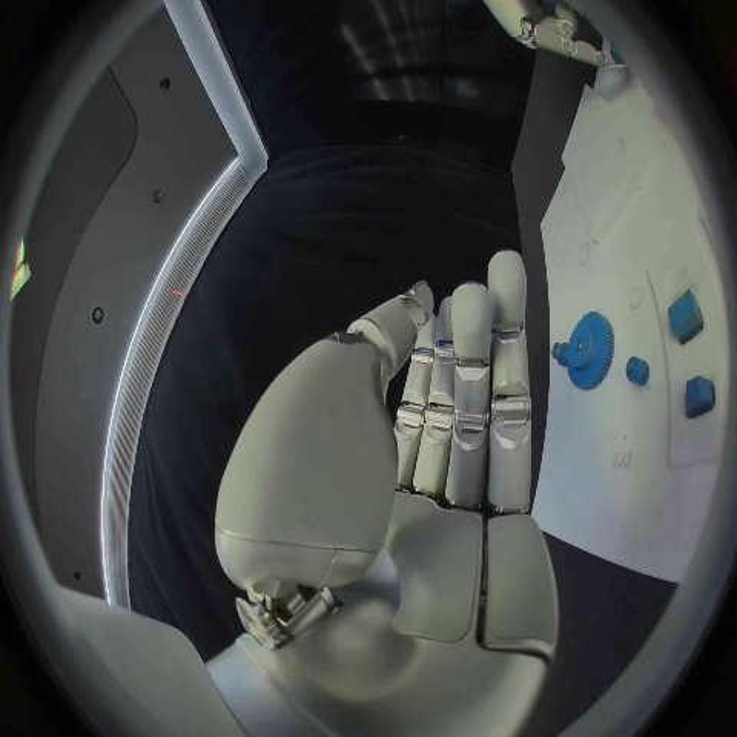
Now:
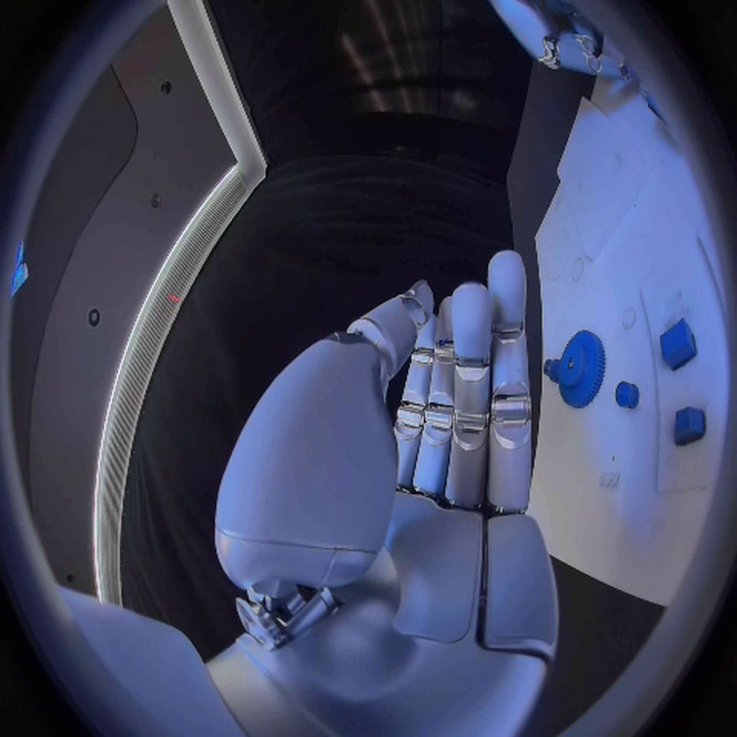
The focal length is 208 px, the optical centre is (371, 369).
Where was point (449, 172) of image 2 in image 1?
[452, 161]
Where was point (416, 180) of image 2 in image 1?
[420, 169]
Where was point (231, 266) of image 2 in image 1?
[234, 259]
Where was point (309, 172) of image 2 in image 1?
[311, 163]
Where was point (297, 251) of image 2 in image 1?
[301, 241]
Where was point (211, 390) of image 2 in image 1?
[217, 383]
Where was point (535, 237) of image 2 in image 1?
[540, 224]
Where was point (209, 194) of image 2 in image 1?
[211, 188]
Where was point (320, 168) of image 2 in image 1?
[322, 158]
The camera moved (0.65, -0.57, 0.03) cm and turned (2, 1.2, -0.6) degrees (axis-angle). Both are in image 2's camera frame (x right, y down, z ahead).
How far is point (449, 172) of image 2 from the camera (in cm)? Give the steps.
Same point in image 1: (452, 161)
Lens distortion: too large to triangulate
Estimated depth ~ 83.3 cm
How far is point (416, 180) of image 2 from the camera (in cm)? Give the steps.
Same point in image 1: (420, 169)
Lens distortion: too large to triangulate
Estimated depth ~ 84.7 cm
